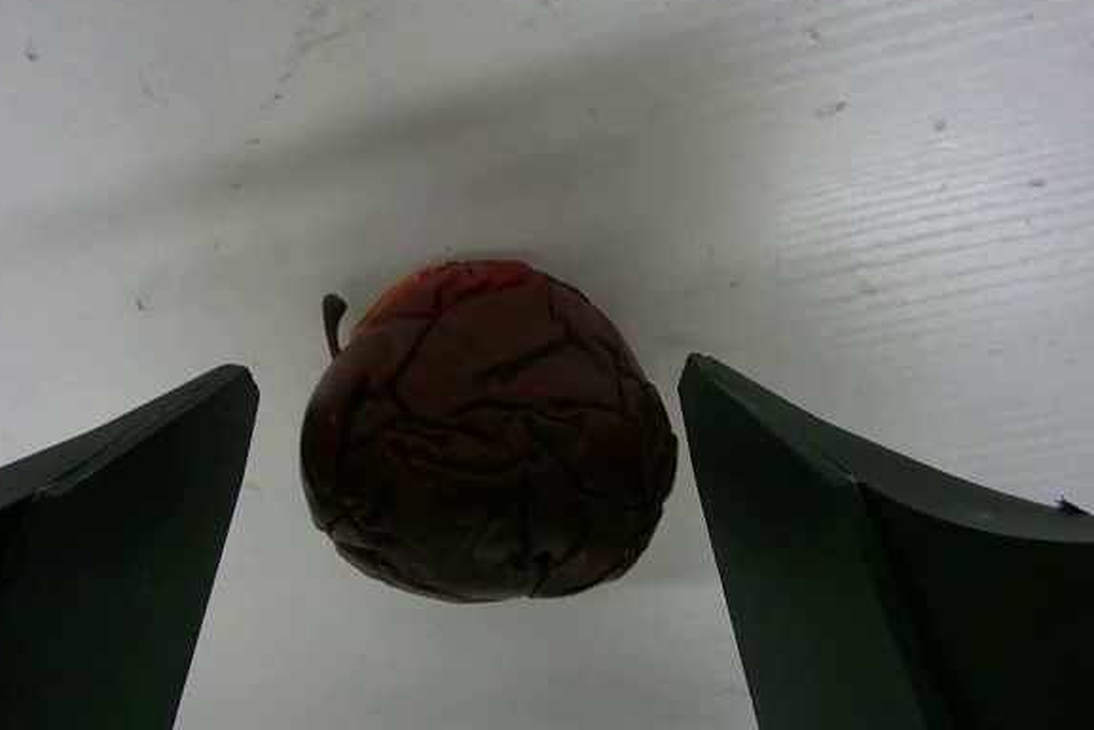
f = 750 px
how wide would u say the dark apple seen at column 484, row 427 is
Answer in inches.
Answer: Approx. 2.6 inches.
what is distance of the dark apple seen at column 484, row 427 to the camera
Answer in inches.
Answer: Approx. 4.8 inches.
what's the real distance the table seen at column 450, row 10 to the dark apple seen at column 484, row 427
Answer in inches.
Answer: Approx. 3.2 inches.
